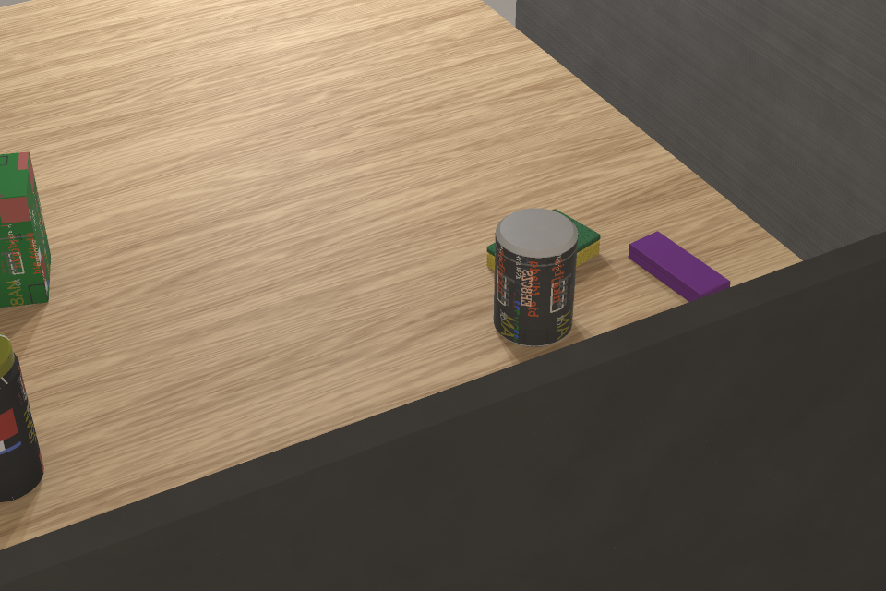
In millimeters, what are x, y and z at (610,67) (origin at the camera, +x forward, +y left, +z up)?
(2125, -242, 328)

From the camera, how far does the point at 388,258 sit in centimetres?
146.9

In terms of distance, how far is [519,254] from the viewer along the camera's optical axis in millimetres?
1294

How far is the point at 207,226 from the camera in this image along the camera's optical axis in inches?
59.56

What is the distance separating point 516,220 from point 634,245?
0.576ft

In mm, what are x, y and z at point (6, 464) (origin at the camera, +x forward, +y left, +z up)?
(1175, 348, -135)

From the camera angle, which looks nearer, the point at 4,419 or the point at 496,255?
the point at 4,419

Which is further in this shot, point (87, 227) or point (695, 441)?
point (87, 227)

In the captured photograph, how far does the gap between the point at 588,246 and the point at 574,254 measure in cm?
13.9

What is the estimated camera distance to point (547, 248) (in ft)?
4.243

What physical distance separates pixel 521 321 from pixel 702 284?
7.47 inches

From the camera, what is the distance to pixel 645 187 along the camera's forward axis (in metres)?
1.567

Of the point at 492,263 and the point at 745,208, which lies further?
the point at 745,208

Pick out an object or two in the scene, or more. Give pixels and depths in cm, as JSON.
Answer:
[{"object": "block", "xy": [676, 267], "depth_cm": 142.3}]

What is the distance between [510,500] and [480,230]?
750 millimetres

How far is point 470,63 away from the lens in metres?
1.782

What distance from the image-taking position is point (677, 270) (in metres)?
1.419

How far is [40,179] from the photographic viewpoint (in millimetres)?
1584
